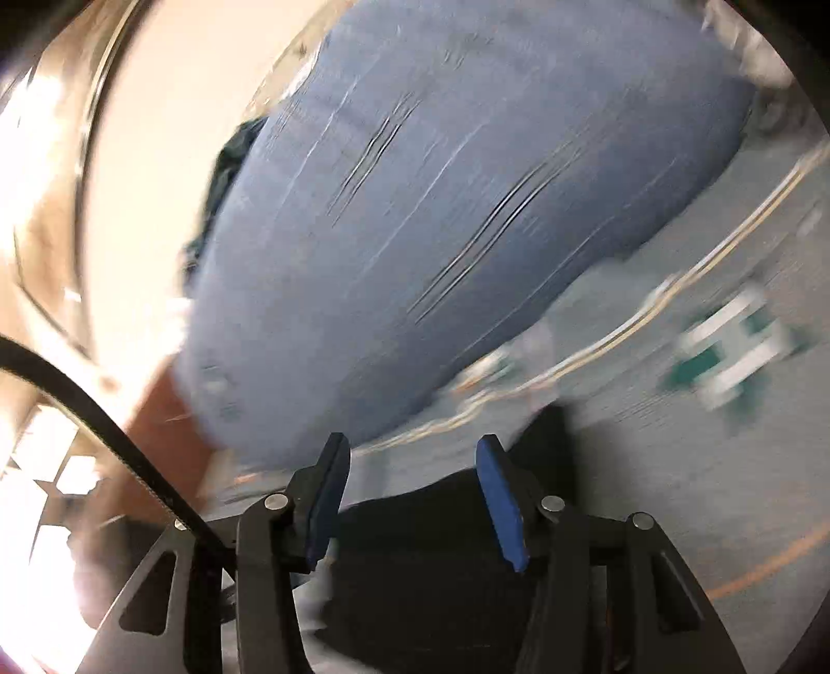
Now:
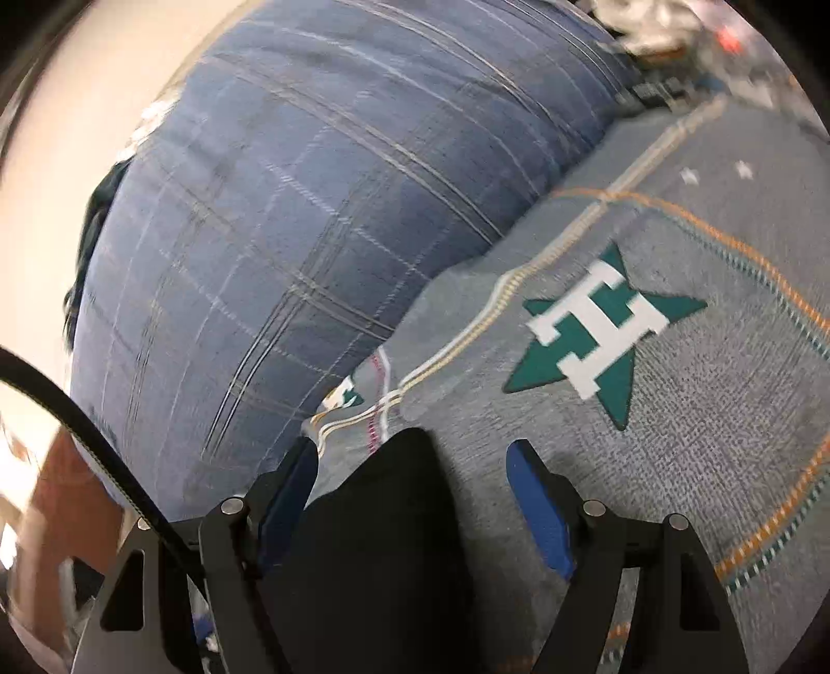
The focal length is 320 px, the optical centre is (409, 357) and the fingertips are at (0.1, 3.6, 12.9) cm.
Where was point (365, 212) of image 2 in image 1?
[533, 201]
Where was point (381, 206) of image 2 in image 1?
[548, 197]
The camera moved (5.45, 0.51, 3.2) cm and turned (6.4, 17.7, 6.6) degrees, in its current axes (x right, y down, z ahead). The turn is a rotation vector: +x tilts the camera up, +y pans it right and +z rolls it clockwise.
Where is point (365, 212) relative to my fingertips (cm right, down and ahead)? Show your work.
Same point in image 1: (533, 201)
Lens distortion: too large to triangulate
Depth by eye ≈ 26.9 cm
Right of the camera ≈ -4.1 cm
Down from the camera ≈ -13.3 cm
From the fingertips = (right, down, depth) - fingertips = (-4.1, -13.3, 26.9) - (0.1, 3.6, 12.9) = (-4.2, -16.9, 14.0) cm
Between the fingers? no
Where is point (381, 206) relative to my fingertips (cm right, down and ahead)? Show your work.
Same point in image 1: (548, 197)
Lens distortion: too large to triangulate
Depth by eye ≈ 26.7 cm
Right of the camera ≈ -2.6 cm
Down from the camera ≈ -13.8 cm
From the fingertips = (right, down, depth) - fingertips = (-2.6, -13.8, 26.7) - (0.1, 3.6, 12.9) = (-2.7, -17.4, 13.8) cm
Between the fingers? no
